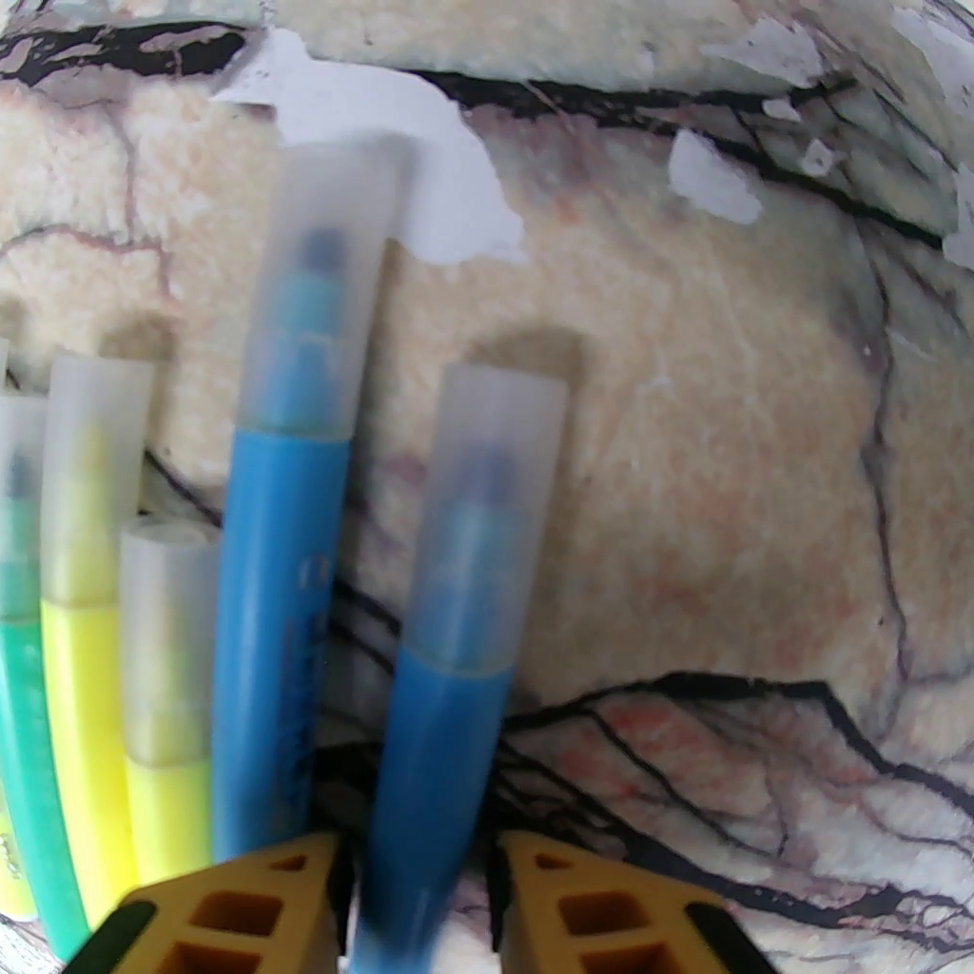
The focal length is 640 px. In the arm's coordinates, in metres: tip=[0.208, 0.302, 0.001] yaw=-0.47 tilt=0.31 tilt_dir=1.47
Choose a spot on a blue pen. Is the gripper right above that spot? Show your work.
Blue pen: at (445, 685)
Where the gripper would land: (438, 810)
Gap right in the picture ≈ 0.002 m
Gap up in the picture ≈ 0.028 m
Picture right, in the arm's axes = (cos(yaw), sin(yaw)) = (cos(-0.47), sin(-0.47)) = (0.892, -0.453)
Picture up, in the arm's axes = (-sin(yaw), cos(yaw)) = (0.453, 0.892)
Move = gap right · picture right + gap up · picture up = 0.002 · (0.892, -0.453) + 0.028 · (0.453, 0.892) = (0.014, 0.024) m
New position = tip + move = (0.208, 0.302) + (0.014, 0.024) = (0.222, 0.326) m
Distance to move = √(0.014² + 0.024²) = 0.028 m
Lined up (within 0.02 m)? 0.028 ≥ 0.02, so no
